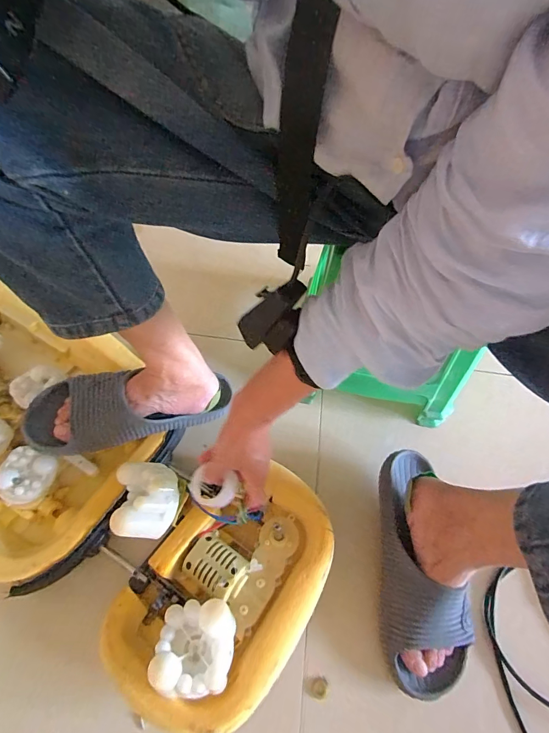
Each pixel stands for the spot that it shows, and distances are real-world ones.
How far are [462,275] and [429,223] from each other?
1.42 inches

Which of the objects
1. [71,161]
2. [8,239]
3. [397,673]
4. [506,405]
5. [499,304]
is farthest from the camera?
[506,405]

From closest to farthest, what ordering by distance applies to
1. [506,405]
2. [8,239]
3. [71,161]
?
[71,161], [8,239], [506,405]

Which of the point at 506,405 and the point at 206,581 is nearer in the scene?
the point at 206,581

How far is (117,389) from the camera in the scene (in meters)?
0.51

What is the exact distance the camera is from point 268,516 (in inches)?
20.07

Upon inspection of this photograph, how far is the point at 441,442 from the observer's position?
665 mm

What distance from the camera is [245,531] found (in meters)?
0.51

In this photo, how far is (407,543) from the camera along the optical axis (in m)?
0.48

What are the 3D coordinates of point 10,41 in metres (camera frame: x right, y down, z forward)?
(-0.139, -0.171, 0.199)

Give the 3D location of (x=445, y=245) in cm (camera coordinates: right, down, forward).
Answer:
(9.8, -6.9, 21.7)

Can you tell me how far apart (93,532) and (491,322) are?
0.51 m

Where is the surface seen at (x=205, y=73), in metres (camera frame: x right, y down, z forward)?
(-0.053, -0.224, 0.288)

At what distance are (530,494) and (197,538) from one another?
368 millimetres

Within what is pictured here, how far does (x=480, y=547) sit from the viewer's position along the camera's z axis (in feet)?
1.27

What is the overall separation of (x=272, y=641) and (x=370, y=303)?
0.39m

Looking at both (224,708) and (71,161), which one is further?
(224,708)

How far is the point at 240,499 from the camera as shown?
43.6cm

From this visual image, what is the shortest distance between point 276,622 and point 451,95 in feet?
1.64

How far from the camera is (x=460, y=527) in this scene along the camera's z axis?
413 mm

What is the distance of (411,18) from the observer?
155mm

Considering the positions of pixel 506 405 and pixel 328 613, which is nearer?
pixel 328 613

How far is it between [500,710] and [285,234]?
61.2cm
